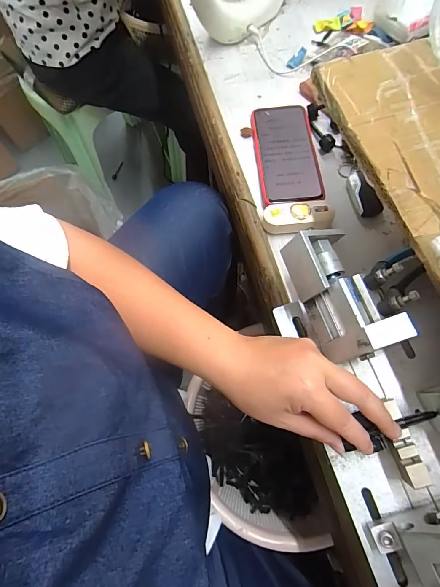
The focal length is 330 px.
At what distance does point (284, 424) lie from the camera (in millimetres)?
283

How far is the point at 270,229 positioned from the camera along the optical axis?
1.340 ft

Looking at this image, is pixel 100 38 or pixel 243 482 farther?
pixel 100 38

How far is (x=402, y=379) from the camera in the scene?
0.322 metres

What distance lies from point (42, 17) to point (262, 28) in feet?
1.540

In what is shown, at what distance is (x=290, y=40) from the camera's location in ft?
1.744

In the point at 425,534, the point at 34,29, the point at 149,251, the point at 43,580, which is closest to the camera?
the point at 43,580

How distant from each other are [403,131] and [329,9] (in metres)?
0.386

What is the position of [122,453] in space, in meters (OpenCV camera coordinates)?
(-0.059, 0.097, 0.203)

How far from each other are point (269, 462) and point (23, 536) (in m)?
0.412

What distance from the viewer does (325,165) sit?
0.456m

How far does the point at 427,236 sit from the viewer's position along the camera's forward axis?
258 mm

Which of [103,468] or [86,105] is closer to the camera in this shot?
[103,468]

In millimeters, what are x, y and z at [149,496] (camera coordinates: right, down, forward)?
(-44, 127, 209)

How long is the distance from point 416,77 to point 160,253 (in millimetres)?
327

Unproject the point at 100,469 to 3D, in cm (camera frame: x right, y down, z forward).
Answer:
(-6.6, 9.8, 18.7)

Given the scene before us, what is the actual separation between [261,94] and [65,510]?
0.538 meters

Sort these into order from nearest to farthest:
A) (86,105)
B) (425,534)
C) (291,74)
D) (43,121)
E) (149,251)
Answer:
(425,534) → (149,251) → (291,74) → (86,105) → (43,121)

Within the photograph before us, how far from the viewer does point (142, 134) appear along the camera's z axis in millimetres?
1436

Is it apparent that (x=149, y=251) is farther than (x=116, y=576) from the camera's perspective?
Yes

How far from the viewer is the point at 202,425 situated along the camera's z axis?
1.704ft

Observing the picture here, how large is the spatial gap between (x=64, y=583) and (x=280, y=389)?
172 mm

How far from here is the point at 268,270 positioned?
39.5 cm
